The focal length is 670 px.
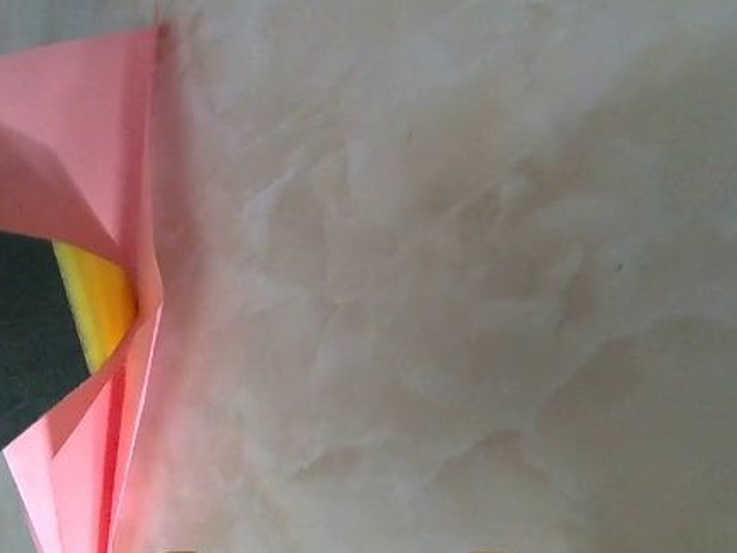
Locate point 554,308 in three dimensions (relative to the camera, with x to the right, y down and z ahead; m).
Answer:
(0.029, 0.005, 0.107)

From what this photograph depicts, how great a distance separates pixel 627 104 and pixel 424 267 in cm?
4.3

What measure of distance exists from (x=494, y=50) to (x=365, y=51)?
33 millimetres

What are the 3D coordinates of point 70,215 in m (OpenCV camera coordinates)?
(-0.090, -0.018, 0.199)

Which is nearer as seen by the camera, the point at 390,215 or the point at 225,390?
the point at 390,215

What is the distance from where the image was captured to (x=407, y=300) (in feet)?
0.419

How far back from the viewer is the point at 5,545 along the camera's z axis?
278mm

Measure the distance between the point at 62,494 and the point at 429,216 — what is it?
0.525 ft

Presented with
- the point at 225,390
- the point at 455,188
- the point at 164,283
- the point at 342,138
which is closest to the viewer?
the point at 455,188

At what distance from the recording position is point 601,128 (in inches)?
4.11

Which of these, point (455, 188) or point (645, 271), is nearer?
point (645, 271)

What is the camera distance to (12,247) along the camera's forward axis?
6.15 inches

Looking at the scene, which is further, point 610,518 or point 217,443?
point 217,443

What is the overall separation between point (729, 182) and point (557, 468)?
47 mm

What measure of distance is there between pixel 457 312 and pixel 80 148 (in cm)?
14.2

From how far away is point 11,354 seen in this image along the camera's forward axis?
154 millimetres

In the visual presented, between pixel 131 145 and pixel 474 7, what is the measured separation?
0.408 feet

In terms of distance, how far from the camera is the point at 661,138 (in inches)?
3.86

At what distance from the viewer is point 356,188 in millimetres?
140

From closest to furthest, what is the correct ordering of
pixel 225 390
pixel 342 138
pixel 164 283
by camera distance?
pixel 342 138, pixel 225 390, pixel 164 283

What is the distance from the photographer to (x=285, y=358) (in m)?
0.152

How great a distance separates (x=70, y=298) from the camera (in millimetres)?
167

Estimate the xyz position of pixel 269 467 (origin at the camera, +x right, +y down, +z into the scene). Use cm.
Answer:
(-2.3, 4.5, 15.2)
